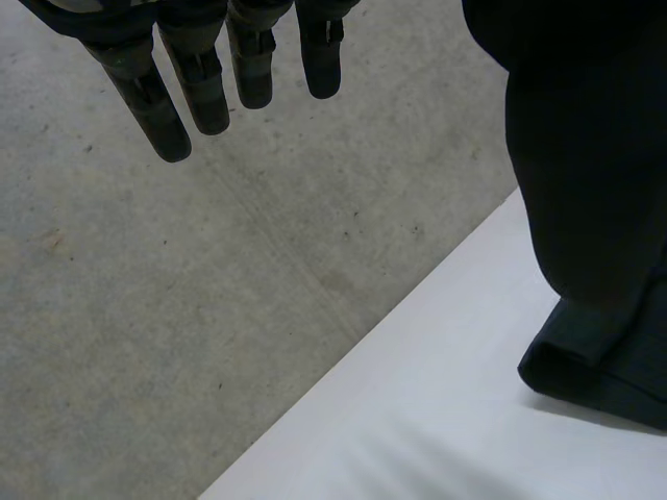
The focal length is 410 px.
Estimate how far pixel (330,222) lies from pixel (85,430) in the physical scene. Measure in inches.
Answer: 18.3 inches.
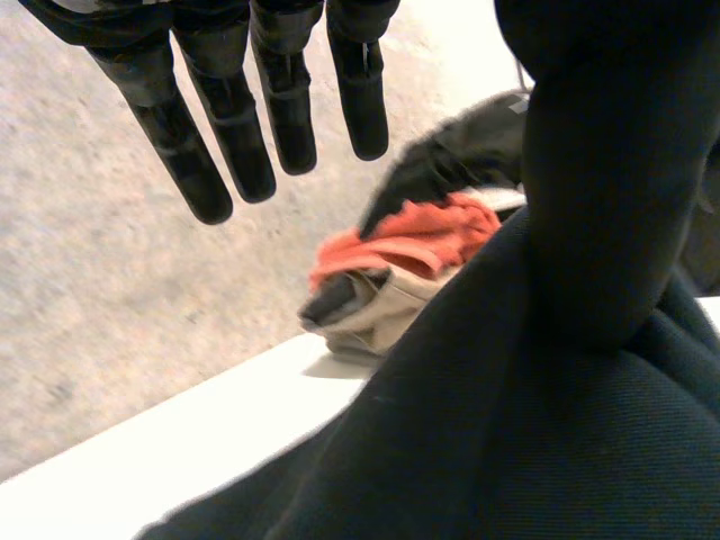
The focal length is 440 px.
Estimate how far pixel (79,510) lies from pixel (426,250) in the physical scene. Measure in inches.
Answer: 15.9 inches.
